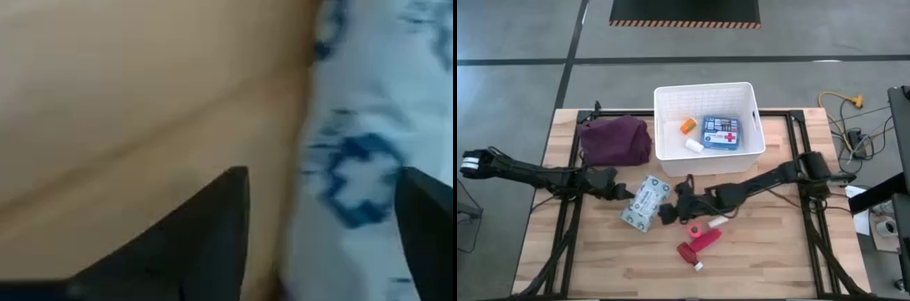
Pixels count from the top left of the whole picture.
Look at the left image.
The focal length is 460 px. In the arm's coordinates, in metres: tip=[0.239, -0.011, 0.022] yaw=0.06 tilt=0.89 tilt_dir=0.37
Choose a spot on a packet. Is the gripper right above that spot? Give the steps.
Packet: at (433, 91)
Where the gripper would land: (255, 172)
Error right in the picture ≈ 0.032 m
Error up in the picture ≈ 0.022 m
Picture right, in the arm's axes = (cos(yaw), sin(yaw)) = (cos(0.06), sin(0.06)) = (0.998, 0.060)
Picture up, in the arm's axes = (-sin(yaw), cos(yaw)) = (-0.060, 0.998)
Move = error right × picture right + error up × picture up = 0.032 × (0.998, 0.060) + 0.022 × (-0.060, 0.998) = (0.031, 0.024) m
Target = tip + move = (0.239, -0.011) + (0.031, 0.024) = (0.270, 0.013) m
Distance to move = √(0.031² + 0.024²) = 0.039 m
Lined up (within 0.02 m)? 0.039 ≥ 0.02, so no
